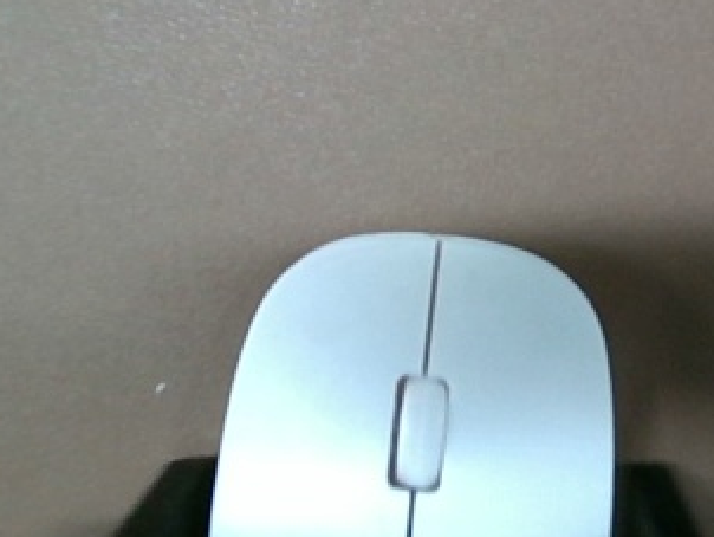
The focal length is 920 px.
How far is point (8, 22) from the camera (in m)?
0.148
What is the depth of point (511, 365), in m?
0.131
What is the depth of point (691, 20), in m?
0.146
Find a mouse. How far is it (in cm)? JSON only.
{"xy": [410, 514], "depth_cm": 12.5}
